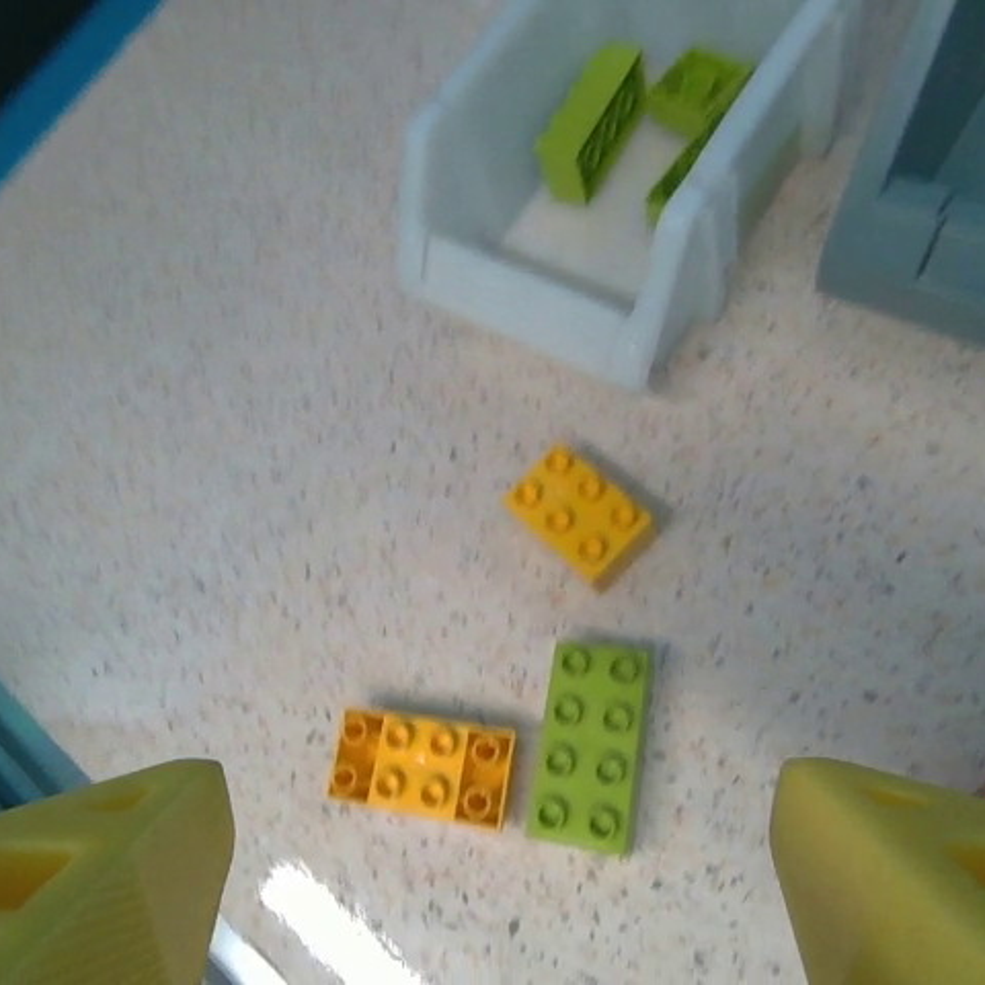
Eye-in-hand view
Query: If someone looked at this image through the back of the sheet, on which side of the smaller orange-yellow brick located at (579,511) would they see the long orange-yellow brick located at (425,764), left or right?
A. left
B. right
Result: B. right
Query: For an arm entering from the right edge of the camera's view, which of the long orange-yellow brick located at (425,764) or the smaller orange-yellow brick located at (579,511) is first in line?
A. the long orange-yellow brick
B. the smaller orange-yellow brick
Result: B. the smaller orange-yellow brick
